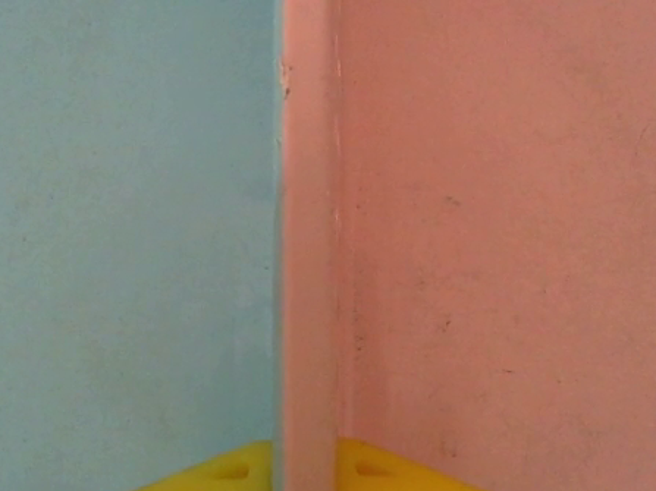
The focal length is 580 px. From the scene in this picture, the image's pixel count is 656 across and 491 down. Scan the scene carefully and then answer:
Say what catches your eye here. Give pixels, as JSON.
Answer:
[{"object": "pink basket", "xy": [307, 194]}, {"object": "blue basket", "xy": [50, 194]}]

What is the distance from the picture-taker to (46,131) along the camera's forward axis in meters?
0.140

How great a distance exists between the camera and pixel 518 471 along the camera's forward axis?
0.125 meters

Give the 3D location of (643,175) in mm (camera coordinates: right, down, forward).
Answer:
(71, -16, 134)

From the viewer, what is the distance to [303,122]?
0.237ft

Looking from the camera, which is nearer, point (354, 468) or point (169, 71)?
point (354, 468)

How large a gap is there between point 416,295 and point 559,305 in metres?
0.032

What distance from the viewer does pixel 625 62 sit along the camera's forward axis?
13.5 centimetres

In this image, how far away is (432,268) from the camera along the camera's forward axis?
5.15 inches

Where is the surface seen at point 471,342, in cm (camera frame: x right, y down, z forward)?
(3.2, 2.1, 12.9)

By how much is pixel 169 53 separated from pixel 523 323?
0.106m

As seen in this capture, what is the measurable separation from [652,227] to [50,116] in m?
0.145

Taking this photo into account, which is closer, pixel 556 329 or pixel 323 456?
pixel 323 456

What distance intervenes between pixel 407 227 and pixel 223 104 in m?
0.054

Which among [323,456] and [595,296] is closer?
[323,456]

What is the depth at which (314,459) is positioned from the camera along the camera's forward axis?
0.218 ft

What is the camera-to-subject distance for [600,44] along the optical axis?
0.443ft

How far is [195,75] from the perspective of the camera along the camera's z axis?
0.463 ft
